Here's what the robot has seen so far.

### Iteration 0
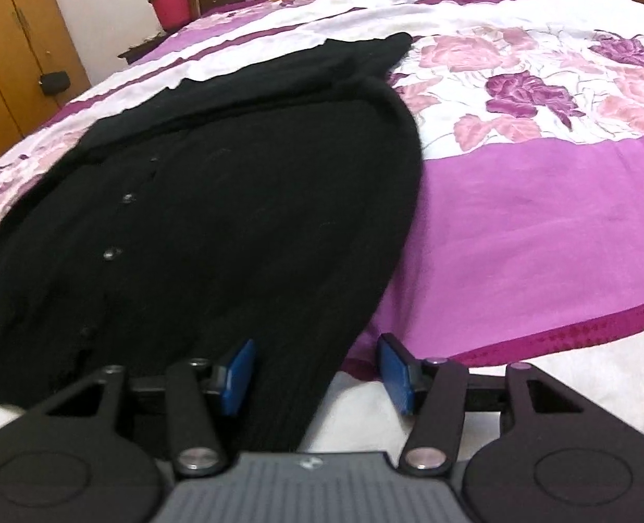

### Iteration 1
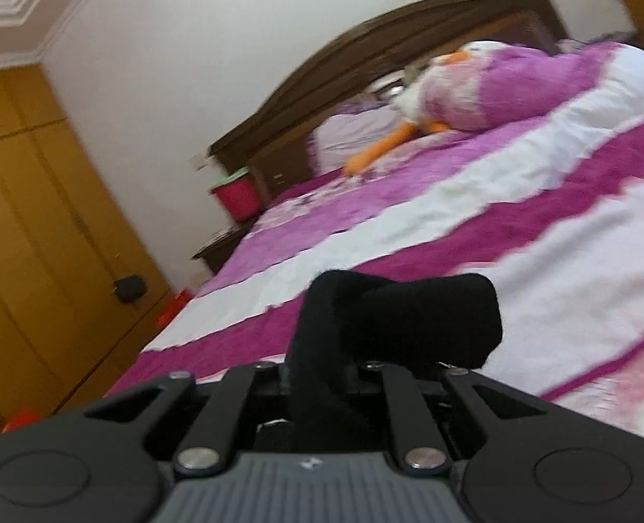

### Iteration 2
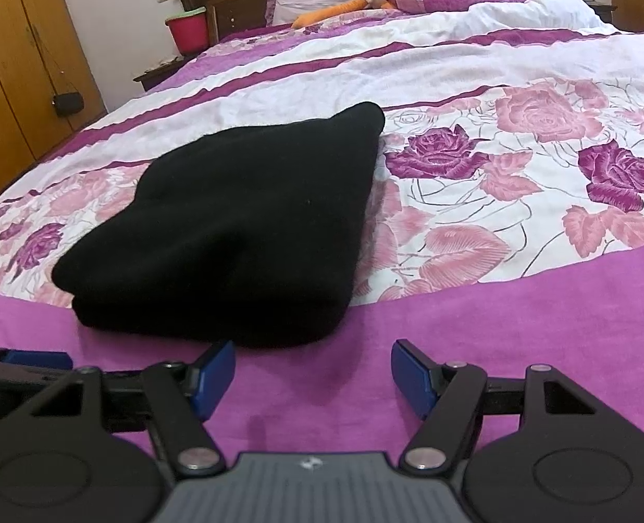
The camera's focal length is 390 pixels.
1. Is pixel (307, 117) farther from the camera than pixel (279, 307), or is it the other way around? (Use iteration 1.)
pixel (307, 117)
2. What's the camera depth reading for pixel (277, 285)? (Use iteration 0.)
0.179 meters
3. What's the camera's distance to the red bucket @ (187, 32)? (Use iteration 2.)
1.847 meters
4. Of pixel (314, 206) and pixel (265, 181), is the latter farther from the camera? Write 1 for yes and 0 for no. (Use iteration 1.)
1
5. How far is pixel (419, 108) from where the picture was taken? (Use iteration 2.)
0.386 meters
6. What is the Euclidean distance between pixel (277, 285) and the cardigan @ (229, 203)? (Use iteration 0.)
0.082 meters
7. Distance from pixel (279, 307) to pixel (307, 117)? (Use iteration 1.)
1.536 meters
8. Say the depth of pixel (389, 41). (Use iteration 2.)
0.691 meters
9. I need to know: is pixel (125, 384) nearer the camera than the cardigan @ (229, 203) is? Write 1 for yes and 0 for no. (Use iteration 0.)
1
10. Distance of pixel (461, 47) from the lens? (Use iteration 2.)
0.473 meters
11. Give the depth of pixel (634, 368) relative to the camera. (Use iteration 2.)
0.127 meters
